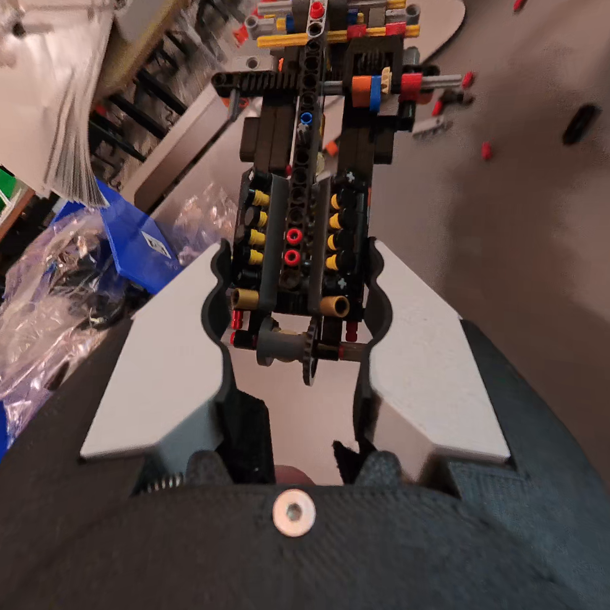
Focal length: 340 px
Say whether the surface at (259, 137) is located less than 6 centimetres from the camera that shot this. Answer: no
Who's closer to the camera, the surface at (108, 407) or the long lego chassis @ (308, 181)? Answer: surface at (108, 407)
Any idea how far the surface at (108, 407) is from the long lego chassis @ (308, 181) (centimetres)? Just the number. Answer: 9.9
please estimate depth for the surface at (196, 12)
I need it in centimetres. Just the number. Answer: 320.5
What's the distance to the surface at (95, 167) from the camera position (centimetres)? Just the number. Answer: 356.5
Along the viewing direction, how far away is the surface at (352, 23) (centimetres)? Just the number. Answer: 14.4
